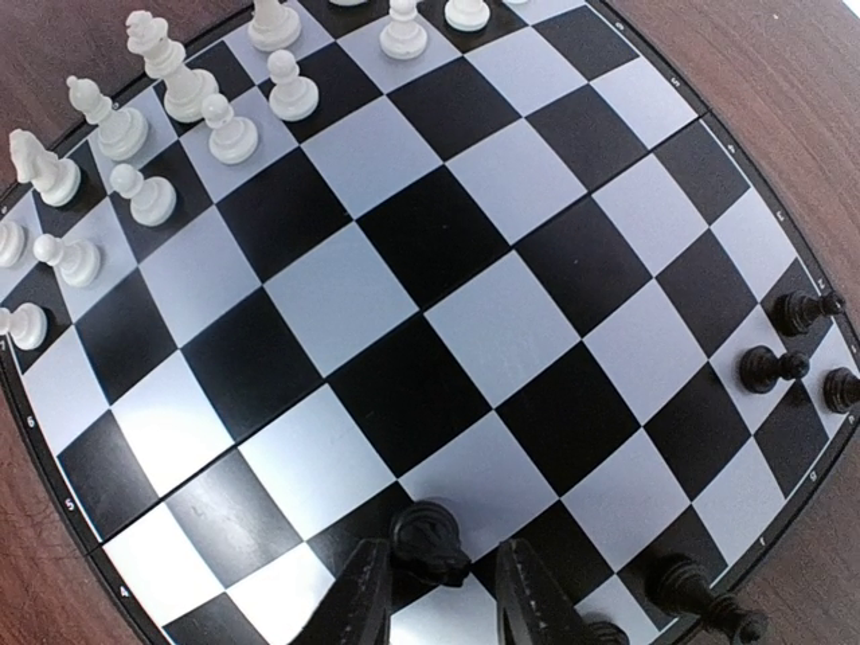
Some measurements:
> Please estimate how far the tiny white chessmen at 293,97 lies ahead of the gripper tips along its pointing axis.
approximately 0.077 metres
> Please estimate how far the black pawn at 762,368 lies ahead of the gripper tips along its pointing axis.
approximately 0.039 metres
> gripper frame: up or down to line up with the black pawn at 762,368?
up
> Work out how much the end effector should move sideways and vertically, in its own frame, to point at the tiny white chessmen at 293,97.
left by 0.045 metres, up by 0.099 metres
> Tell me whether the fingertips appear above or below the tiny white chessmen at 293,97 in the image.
below
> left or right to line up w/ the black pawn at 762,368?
right
